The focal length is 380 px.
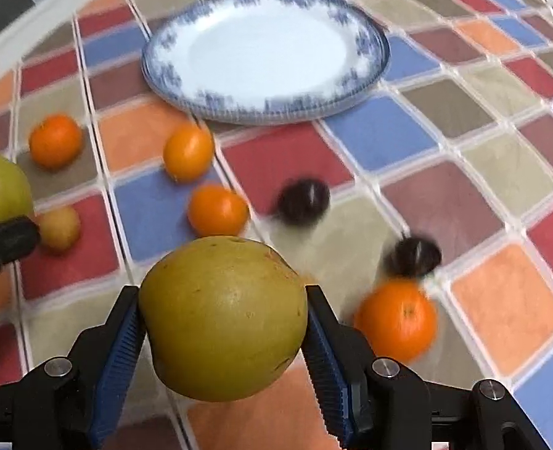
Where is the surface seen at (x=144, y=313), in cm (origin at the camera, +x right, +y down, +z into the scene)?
(-3.5, 2.5, 9.8)

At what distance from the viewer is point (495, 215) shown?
0.737 ft

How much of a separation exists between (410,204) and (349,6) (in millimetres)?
236

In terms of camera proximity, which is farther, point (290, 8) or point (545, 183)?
point (290, 8)

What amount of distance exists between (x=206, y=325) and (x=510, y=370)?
0.181 meters

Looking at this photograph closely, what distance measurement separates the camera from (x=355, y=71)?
11.15 inches

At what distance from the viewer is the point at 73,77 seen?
30.8 centimetres

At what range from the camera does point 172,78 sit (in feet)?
0.920

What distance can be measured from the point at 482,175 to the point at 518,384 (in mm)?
143

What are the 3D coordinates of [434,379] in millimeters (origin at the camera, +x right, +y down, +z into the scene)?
(83, 80, 173)

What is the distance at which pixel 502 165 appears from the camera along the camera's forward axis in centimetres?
24.7

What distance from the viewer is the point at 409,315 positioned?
159 millimetres

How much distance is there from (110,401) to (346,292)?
148 mm

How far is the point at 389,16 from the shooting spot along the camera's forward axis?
35.7 centimetres

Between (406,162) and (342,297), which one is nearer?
(342,297)

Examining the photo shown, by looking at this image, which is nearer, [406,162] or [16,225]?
[16,225]

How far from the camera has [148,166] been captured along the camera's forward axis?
0.246 meters
